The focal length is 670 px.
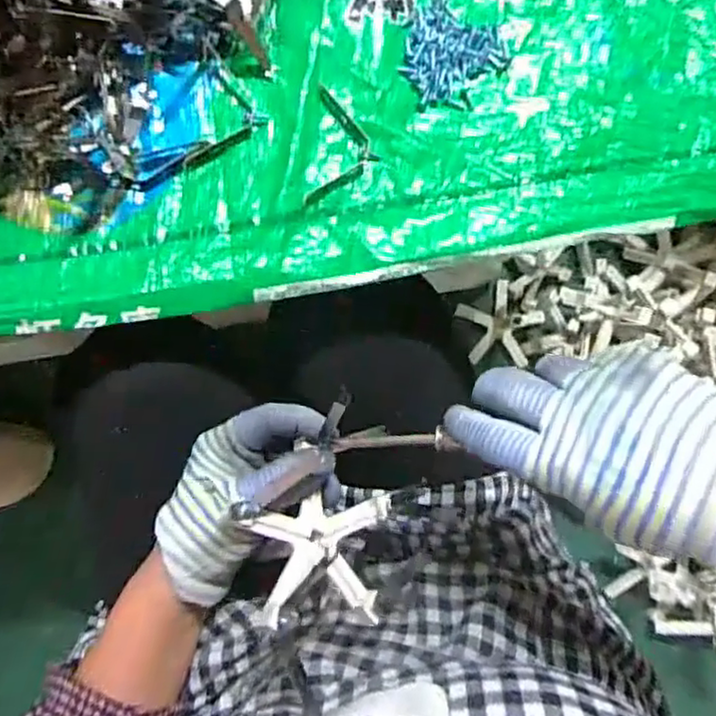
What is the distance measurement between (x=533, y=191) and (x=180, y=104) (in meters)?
0.220

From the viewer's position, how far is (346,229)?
40.0 cm

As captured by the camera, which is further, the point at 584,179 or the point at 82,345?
the point at 82,345

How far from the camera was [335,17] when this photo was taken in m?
0.404

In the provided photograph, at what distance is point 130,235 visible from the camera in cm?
39.2

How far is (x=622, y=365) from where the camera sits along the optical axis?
29.5 cm

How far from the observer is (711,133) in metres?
0.419

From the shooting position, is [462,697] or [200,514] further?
[200,514]

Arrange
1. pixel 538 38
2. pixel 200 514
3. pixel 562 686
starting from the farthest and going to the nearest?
pixel 538 38, pixel 200 514, pixel 562 686

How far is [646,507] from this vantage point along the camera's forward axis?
27.8cm

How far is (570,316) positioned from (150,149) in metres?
0.543

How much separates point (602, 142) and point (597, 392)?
19.8 cm

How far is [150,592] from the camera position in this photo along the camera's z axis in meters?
0.389

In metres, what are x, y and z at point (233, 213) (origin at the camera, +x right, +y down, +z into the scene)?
(-0.073, -0.086, 0.394)

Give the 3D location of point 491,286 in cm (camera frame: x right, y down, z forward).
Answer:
(16.5, -8.8, 82.3)

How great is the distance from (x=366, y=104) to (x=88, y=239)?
0.184 meters

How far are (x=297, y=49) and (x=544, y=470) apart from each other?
287mm

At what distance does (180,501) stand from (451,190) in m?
0.245

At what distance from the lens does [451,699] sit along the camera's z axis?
0.979 feet

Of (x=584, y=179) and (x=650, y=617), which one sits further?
(x=650, y=617)

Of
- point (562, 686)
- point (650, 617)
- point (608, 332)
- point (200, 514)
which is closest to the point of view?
point (562, 686)

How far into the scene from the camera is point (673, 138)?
1.365 ft

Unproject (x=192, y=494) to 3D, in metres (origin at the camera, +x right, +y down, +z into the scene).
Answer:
(-0.095, 0.078, 0.382)
